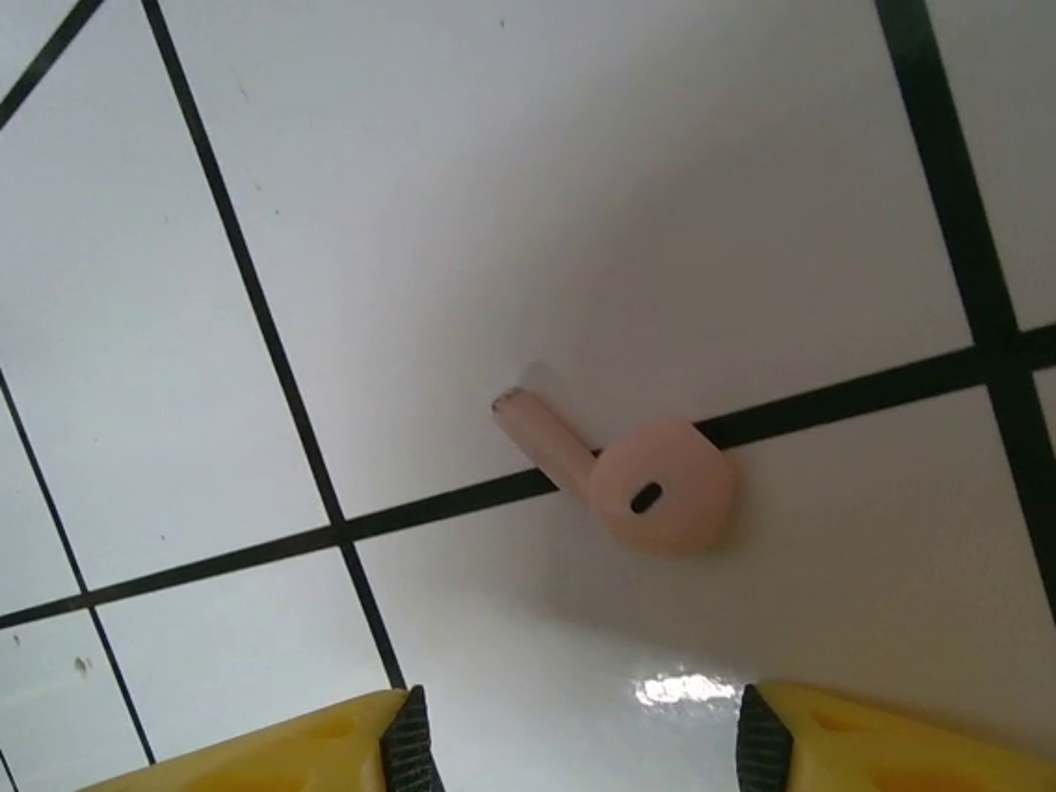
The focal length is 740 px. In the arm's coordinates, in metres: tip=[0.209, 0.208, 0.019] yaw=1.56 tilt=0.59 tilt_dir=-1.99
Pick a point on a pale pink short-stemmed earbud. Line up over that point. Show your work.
Pale pink short-stemmed earbud: pixel (653, 488)
Spot straight below the gripper: (624, 684)
Gap right in the picture ≈ 0.005 m
Gap up in the picture ≈ 0.029 m
Picture right, in the arm's axes = (cos(yaw), sin(yaw)) = (cos(1.56), sin(1.56)) = (0.011, 1.000)
Picture up, in the arm's axes = (-sin(yaw), cos(yaw)) = (-1.000, 0.011)
Move = gap right · picture right + gap up · picture up = 0.005 · (0.011, 1.000) + 0.029 · (-1.000, 0.011) = (-0.029, 0.005) m
New position = tip + move = (0.209, 0.208) + (-0.029, 0.005) = (0.180, 0.213) m
Distance to move = √((-0.029)² + 0.005²) = 0.029 m
Lined up before the move (within 0.02 m)? 0.029 ≥ 0.02, so no
